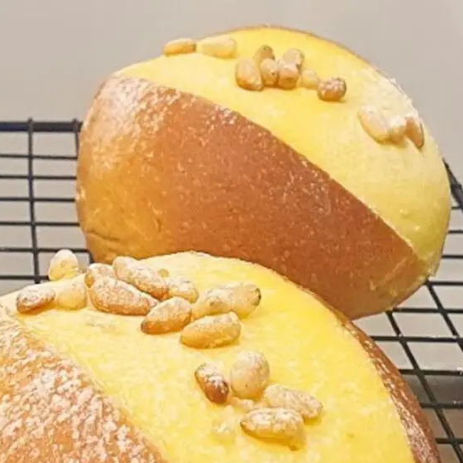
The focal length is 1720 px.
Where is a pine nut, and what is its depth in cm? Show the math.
Location: (275, 426)
Opposite edges: (242, 419), (304, 433)
Size in pixels = √((304 - 242)² + (433 - 419)²) = 64 px
Physical size ≈ 1.2 cm
Depth = focal length · physical size / size in pixels = 1720 · 1.2 / 64 = 32.2 cm
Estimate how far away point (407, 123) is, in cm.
43.3
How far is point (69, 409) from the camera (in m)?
0.330
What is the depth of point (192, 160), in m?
0.424
